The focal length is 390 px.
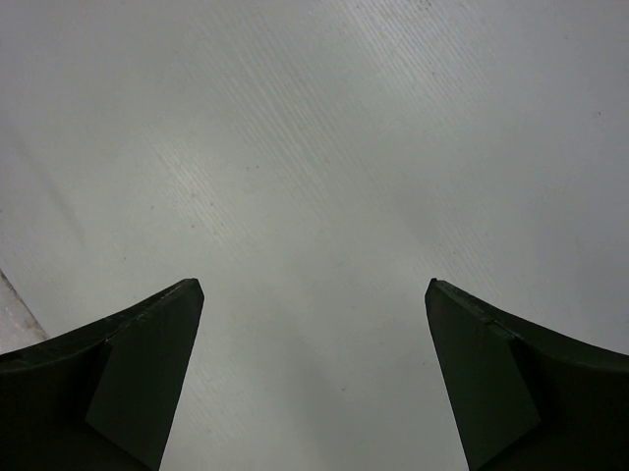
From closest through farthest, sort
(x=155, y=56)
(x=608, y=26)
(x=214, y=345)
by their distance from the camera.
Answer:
(x=608, y=26)
(x=155, y=56)
(x=214, y=345)

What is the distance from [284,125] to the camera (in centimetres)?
29.1

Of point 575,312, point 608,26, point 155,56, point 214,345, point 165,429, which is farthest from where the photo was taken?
point 214,345

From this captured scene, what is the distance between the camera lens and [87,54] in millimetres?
312

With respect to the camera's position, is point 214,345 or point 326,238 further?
point 214,345

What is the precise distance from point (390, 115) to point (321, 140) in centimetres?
5.2

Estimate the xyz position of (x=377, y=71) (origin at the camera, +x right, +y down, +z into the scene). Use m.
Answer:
(0.047, -0.115, 0.272)

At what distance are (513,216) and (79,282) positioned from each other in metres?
0.37

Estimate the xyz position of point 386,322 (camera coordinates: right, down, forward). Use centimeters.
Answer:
(5.9, 6.9, 30.1)

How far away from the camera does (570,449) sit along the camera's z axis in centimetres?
6.7

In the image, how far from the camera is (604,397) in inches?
2.23

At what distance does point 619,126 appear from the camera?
249 mm

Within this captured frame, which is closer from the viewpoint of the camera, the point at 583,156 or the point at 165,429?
the point at 165,429

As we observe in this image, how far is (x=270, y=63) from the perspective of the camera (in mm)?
285

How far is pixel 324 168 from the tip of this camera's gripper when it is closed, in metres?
0.16

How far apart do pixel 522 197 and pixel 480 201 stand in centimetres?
2.8

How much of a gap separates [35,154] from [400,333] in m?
0.35

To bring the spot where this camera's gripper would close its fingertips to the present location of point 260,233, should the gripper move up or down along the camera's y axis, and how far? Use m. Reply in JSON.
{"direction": "up", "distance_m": 0.021}

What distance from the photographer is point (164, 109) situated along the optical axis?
1.007ft

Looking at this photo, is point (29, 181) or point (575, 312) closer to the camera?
point (575, 312)

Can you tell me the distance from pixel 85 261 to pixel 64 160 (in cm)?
9.0

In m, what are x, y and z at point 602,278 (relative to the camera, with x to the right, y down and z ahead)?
(0.203, 0.031, 0.266)

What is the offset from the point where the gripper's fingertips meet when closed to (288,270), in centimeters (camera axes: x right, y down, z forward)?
(-1.8, 0.8, 16.0)

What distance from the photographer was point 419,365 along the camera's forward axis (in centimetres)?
30.1

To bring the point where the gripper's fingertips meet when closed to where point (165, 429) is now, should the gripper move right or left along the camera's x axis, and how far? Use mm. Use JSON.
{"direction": "left", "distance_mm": 44}

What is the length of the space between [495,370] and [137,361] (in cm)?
8.8

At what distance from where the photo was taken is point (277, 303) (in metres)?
0.32
